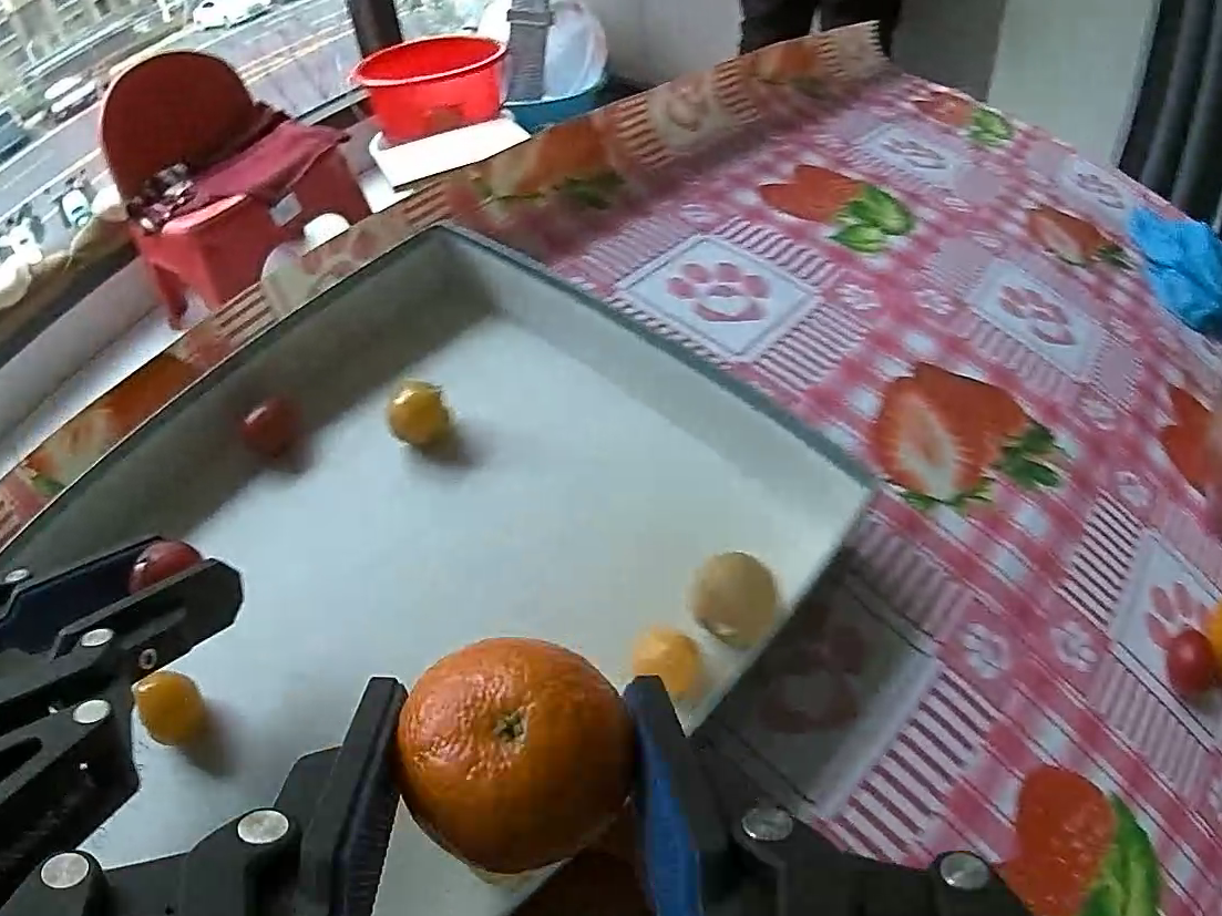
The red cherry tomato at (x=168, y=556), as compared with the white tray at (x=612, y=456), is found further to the left in the image.
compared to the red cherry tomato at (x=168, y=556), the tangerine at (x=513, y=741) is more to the right in this shot.
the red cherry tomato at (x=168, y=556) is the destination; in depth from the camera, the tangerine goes farther
